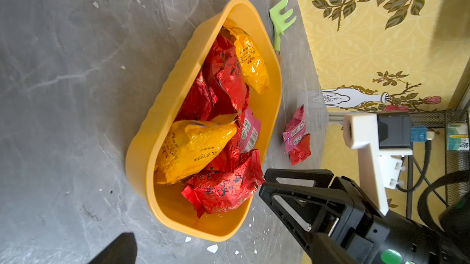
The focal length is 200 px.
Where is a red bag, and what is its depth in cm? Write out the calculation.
Position in the image: (216, 191)
Edges: (190, 201), (261, 171)
Size in pixels = sqrt((261 - 190)^2 + (201 - 171)^2) = 77 px
Actual size ≈ 9.2 cm
Depth = focal length * actual size / size in pixels = 200 * 9.2 / 77 = 23.9 cm
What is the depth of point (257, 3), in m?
0.37
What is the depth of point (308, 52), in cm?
61.1
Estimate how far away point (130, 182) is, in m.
0.18
